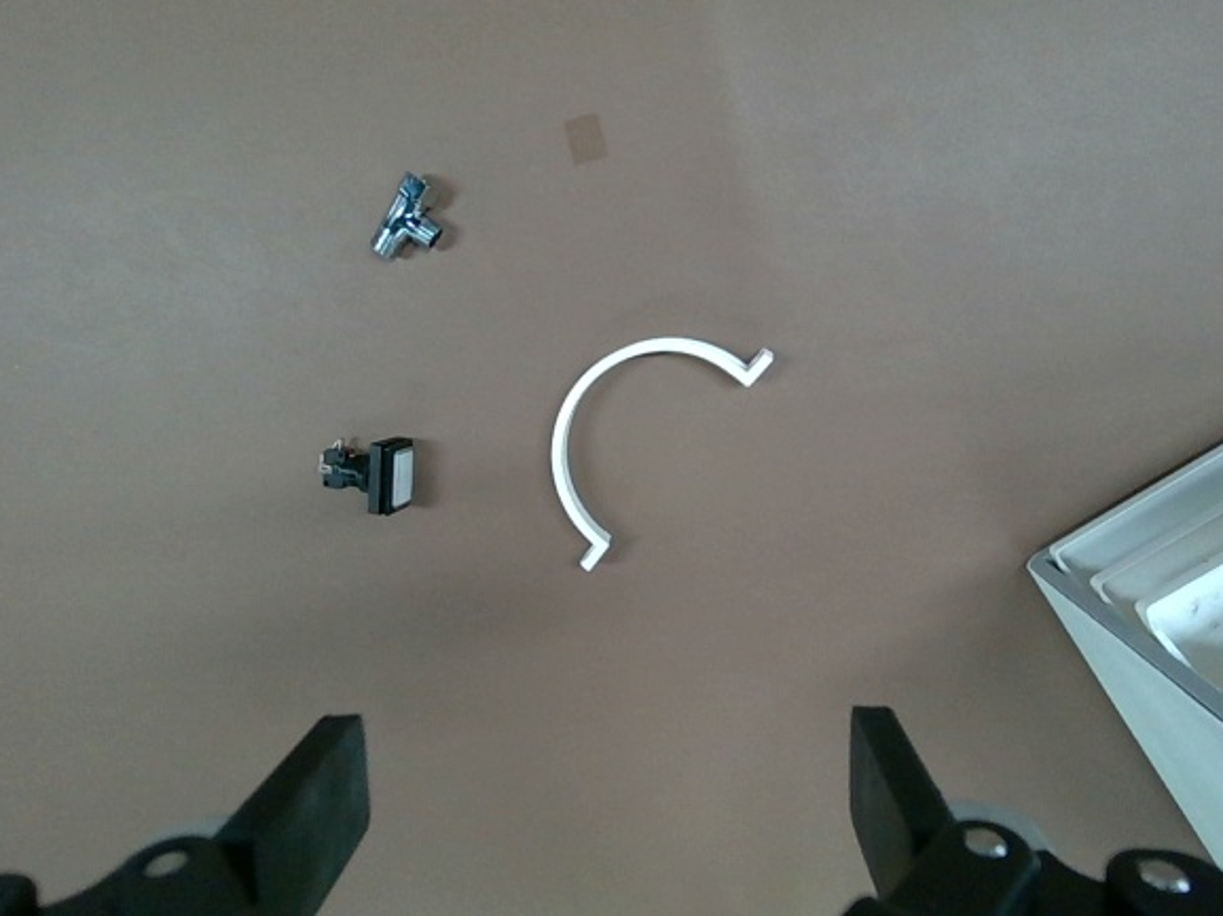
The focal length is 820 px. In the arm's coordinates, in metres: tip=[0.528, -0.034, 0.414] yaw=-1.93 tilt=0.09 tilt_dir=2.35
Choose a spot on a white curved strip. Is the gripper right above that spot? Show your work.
White curved strip: at (661, 345)
Spot straight below the gripper: (671, 408)
Gap right in the picture ≈ -0.006 m
Gap up in the picture ≈ 0.044 m
Picture right, in the arm's axes = (cos(yaw), sin(yaw)) = (cos(-1.93), sin(-1.93)) = (-0.352, -0.936)
Picture up, in the arm's axes = (-sin(yaw), cos(yaw)) = (0.936, -0.352)
Move = gap right × picture right + gap up × picture up = -0.006 × (-0.352, -0.936) + 0.044 × (0.936, -0.352) = (0.043, -0.010) m
New position = tip + move = (0.528, -0.034) + (0.043, -0.010) = (0.571, -0.044) m
Distance to move = √(0.043² + (-0.010)²) = 0.044 m
Lined up (within 0.02 m)? 0.044 ≥ 0.02, so no
